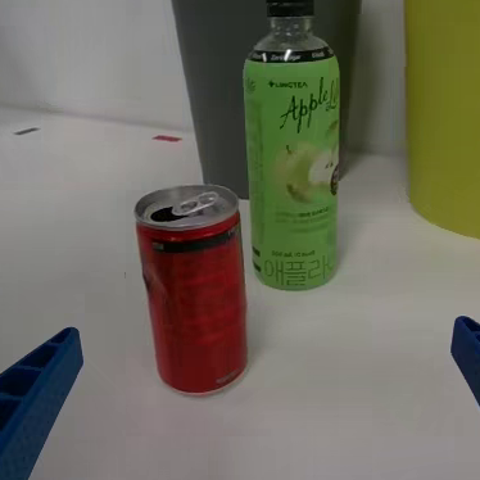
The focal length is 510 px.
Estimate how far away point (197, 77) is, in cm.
48.1
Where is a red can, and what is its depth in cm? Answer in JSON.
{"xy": [193, 289], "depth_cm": 24.3}
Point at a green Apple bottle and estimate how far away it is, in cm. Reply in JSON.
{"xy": [291, 153], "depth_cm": 32.0}
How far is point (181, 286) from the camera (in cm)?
24.2
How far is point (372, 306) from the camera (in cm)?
34.6
